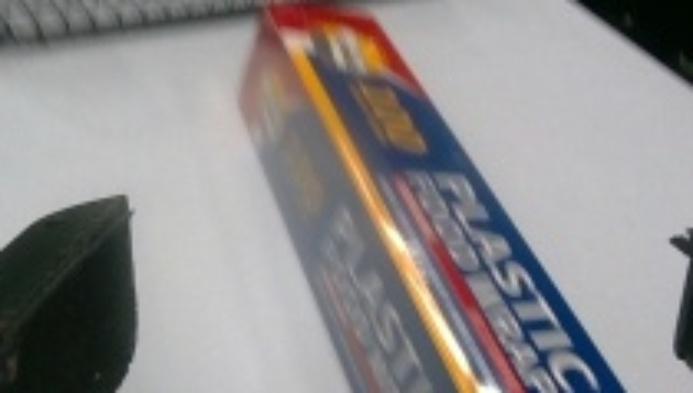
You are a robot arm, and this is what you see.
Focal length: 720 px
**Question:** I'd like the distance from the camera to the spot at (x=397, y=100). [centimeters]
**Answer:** About 27.5 cm

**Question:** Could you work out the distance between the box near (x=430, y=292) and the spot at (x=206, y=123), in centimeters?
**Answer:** About 15.2 cm

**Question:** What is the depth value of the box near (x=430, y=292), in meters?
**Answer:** About 0.207 m

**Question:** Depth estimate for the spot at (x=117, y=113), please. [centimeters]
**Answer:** About 30.4 cm

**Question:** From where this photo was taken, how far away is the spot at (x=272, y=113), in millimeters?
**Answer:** About 295 mm

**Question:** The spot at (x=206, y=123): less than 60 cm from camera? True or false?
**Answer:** True

